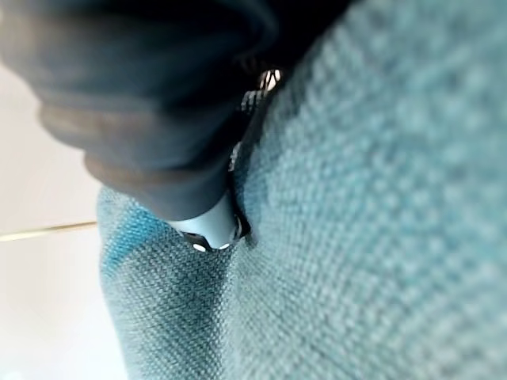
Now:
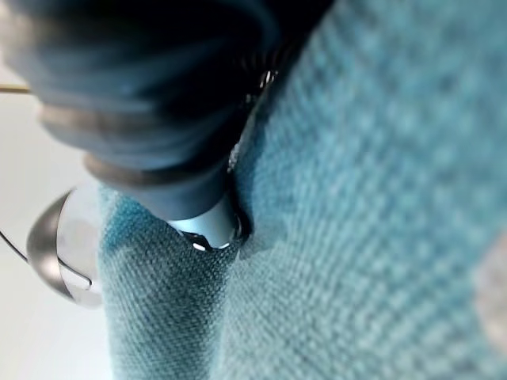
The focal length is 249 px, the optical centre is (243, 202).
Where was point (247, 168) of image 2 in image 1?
moved
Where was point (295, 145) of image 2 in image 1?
moved
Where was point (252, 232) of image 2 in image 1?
moved
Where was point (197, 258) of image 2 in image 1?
moved
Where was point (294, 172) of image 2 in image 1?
moved
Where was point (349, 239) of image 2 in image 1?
moved
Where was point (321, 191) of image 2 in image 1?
moved
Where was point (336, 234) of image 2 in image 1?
moved
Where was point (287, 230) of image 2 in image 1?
moved
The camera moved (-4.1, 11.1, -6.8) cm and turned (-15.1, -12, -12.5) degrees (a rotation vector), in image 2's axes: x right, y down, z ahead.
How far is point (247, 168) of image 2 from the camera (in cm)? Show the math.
Same point in image 1: it moved, so can't triangulate
Depth ≈ 9.1 cm
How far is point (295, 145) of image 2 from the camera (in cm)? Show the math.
Same point in image 1: it moved, so can't triangulate
Depth ≈ 6.9 cm
